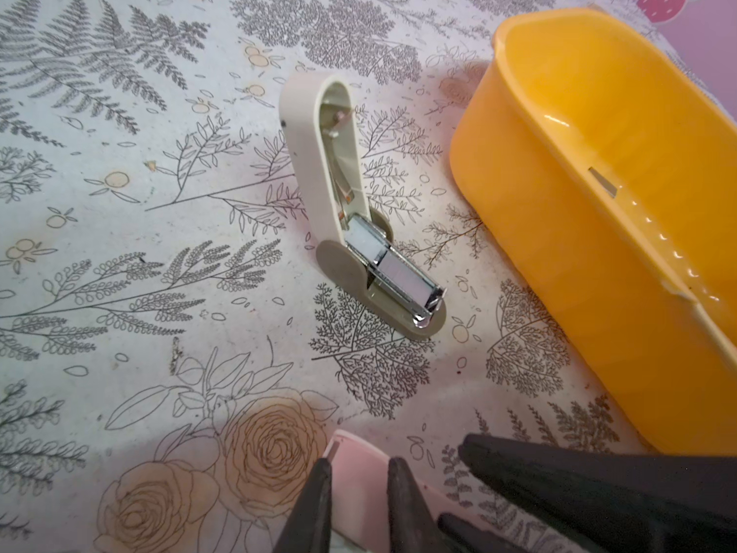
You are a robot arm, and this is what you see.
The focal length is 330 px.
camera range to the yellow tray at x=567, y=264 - 160 millimeters
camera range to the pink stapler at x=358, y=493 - 96 millimeters
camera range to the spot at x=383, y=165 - 197 millimeters
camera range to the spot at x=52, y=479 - 98 millimeters
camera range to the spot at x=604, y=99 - 245 millimeters
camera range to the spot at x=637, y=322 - 144 millimeters
